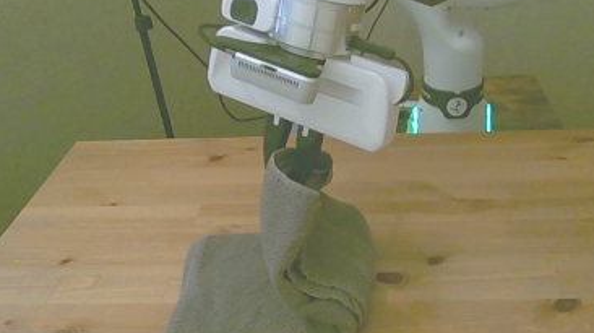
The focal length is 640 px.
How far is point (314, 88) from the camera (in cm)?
60.7
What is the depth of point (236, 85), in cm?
64.2
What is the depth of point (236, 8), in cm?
59.8
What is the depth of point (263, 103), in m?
0.635
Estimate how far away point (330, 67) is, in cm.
59.2
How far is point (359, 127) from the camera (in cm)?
59.9
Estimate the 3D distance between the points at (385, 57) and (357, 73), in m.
0.029
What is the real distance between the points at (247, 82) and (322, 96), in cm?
8.3
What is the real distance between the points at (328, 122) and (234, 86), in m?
0.108
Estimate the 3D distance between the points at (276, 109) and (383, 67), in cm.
11.8
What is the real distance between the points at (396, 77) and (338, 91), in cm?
5.7
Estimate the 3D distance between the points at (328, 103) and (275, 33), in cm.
8.0
